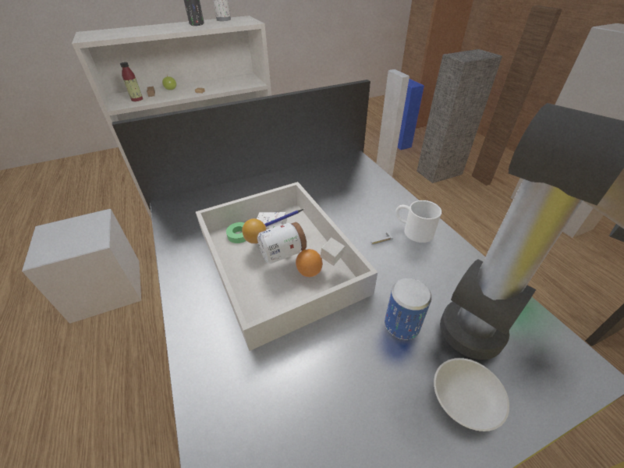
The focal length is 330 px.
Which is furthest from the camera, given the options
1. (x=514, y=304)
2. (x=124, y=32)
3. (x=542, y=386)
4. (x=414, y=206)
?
(x=124, y=32)

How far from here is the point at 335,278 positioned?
0.781 metres

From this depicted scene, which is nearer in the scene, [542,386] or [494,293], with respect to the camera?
[494,293]

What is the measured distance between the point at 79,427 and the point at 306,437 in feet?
4.484

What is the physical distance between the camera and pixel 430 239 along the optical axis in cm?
86.9

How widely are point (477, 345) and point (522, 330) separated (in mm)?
137

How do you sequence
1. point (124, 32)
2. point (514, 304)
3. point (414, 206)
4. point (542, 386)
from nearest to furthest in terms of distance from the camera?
point (514, 304) → point (542, 386) → point (414, 206) → point (124, 32)

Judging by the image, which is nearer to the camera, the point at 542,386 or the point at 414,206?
the point at 542,386

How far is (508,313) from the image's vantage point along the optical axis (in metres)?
0.534

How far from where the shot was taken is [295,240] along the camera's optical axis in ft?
2.413

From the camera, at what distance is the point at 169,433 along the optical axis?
1.349 m

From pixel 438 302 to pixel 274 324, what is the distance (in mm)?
369

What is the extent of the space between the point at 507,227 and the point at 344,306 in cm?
36.6

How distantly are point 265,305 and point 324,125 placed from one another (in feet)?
2.229

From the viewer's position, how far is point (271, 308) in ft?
2.360

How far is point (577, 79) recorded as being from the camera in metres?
1.890

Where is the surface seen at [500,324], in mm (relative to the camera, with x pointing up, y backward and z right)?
(-153, -548, 317)

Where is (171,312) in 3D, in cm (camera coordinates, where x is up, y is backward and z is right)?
(-17.3, -72.0, -31.1)

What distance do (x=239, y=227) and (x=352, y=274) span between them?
0.340 meters

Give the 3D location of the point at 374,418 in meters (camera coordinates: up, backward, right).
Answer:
(-0.313, -0.553, 0.105)

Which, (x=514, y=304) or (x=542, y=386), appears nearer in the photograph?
(x=514, y=304)

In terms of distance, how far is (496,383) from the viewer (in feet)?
1.873

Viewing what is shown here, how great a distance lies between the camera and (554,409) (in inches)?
21.98
